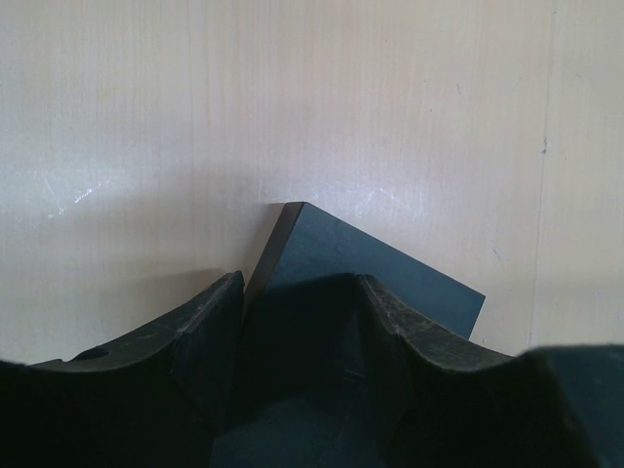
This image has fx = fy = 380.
range to pixel (437, 140): 0.187 metres
pixel (249, 370) observed depth: 0.140 metres
pixel (467, 58) z-depth: 0.190 metres
pixel (168, 211) range from camera: 0.147 metres
lens-to-pixel (101, 84) distance: 0.136 metres
greater camera distance (pixel (220, 361), pixel (590, 201)): pixel (590, 201)
real distance pixel (437, 140) to pixel (168, 211): 0.129 metres
